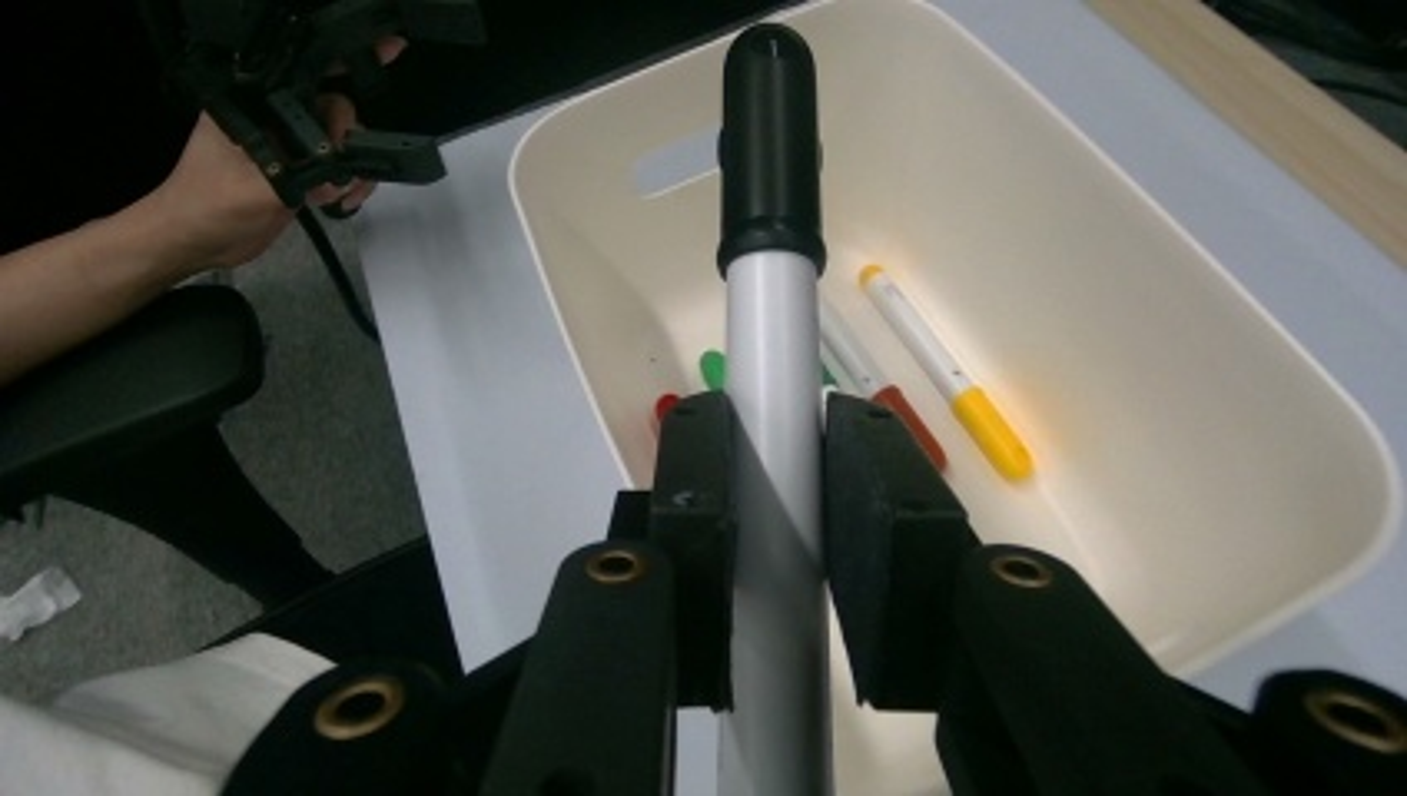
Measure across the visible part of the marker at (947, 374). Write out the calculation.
Physical size ≈ 13.2 cm
Edge pixels: (867, 267), (1024, 477)
Size in pixels = √((1024 − 867)² + (477 − 267)²) = 262 px
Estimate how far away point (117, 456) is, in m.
0.383
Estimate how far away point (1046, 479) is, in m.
0.326
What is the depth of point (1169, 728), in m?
0.049
